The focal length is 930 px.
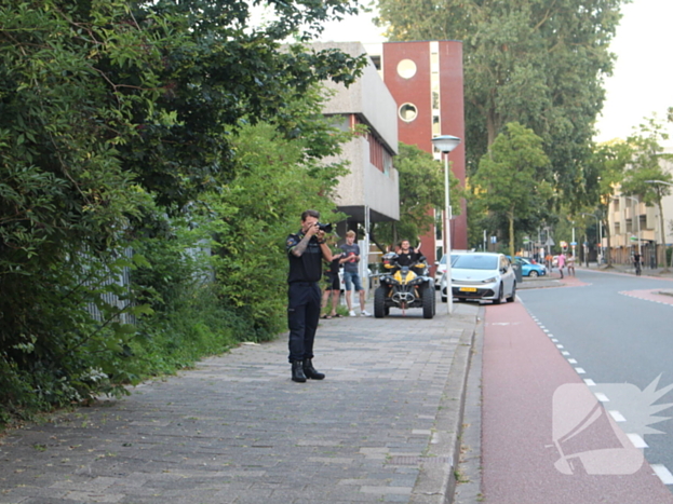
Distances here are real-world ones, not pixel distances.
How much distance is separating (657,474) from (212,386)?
178 inches

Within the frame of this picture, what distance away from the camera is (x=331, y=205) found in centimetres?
1902

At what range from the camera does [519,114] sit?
5551cm

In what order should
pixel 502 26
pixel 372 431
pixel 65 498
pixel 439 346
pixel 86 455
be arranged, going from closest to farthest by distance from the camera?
pixel 65 498 < pixel 86 455 < pixel 372 431 < pixel 439 346 < pixel 502 26

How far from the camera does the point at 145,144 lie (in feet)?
22.9

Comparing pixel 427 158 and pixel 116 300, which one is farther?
pixel 427 158

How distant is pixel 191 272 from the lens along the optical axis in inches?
456

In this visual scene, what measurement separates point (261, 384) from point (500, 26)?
46293mm

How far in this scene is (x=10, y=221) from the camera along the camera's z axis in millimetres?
5217

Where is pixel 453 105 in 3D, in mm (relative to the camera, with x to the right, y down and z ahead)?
(8045, -10130, 63722)

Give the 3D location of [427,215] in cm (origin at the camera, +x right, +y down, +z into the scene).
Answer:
(513, -208, 5228)

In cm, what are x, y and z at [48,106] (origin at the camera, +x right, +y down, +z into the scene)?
(-161, -82, 518)

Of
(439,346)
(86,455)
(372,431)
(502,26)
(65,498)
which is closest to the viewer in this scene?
(65,498)

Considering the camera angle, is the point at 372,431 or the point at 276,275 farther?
the point at 276,275

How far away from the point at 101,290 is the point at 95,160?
2.31 metres

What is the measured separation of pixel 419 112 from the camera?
2555 inches

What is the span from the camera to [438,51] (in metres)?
62.2

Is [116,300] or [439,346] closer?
[116,300]

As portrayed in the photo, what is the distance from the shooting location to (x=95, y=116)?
19.6 ft

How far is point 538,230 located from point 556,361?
2048 inches

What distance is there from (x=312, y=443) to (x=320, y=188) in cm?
1275

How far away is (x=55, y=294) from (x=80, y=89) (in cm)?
230

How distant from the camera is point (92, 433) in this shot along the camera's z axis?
21.5ft
